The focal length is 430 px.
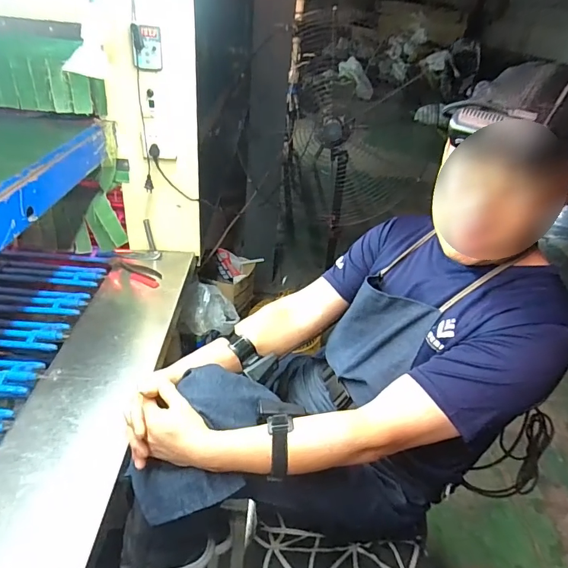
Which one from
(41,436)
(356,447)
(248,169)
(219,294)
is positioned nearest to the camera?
(356,447)

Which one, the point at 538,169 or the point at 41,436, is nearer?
the point at 538,169

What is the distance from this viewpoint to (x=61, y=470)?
0.755 meters

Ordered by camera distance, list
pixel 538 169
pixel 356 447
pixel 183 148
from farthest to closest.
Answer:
pixel 183 148, pixel 356 447, pixel 538 169

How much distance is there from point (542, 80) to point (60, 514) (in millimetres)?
927

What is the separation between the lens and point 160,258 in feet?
4.514

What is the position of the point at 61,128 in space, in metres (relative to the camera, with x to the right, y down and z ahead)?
(-0.673, -0.469, 1.286)

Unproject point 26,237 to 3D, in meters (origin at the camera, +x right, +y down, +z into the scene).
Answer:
(-0.804, -0.146, 1.329)

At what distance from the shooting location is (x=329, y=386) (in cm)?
77.0

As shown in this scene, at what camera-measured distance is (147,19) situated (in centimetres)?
99.9

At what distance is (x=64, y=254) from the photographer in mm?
1343

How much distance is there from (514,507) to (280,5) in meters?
2.088

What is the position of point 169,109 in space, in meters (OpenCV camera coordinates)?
(-0.309, -0.471, 1.151)

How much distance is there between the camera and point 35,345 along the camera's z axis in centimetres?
106.3

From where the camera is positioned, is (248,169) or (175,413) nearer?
(175,413)

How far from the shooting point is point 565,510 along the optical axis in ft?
5.319

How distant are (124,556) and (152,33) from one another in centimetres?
115.1

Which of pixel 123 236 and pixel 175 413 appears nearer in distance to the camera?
pixel 175 413

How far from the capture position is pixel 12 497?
70.4 centimetres

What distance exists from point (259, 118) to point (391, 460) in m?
1.633

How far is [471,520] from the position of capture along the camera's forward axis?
4.835ft

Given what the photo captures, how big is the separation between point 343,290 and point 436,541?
100.1 cm

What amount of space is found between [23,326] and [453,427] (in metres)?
1.042
